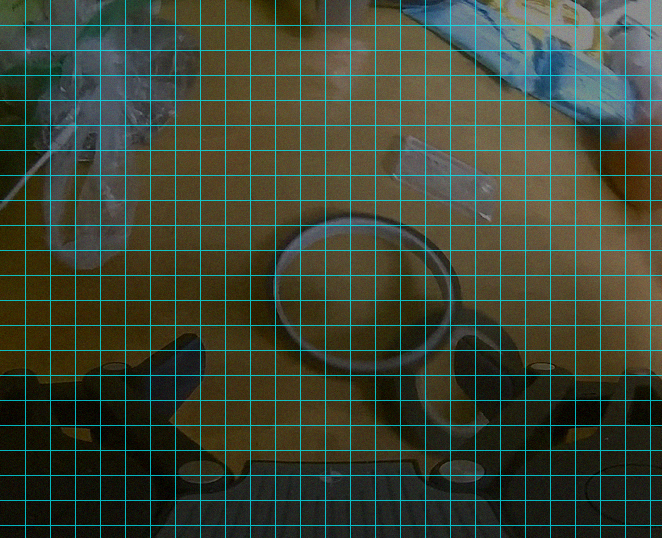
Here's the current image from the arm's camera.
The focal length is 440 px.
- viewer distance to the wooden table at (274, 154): 241 millimeters
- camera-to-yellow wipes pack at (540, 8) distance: 348 millimeters
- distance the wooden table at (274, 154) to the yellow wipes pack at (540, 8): 328 millimeters
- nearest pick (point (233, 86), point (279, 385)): point (279, 385)
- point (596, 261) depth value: 277 millimeters
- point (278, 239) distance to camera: 220 millimeters
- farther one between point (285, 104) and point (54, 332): point (285, 104)
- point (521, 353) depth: 231 millimeters
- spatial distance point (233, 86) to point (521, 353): 236 millimeters
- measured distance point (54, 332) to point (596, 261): 336 millimeters
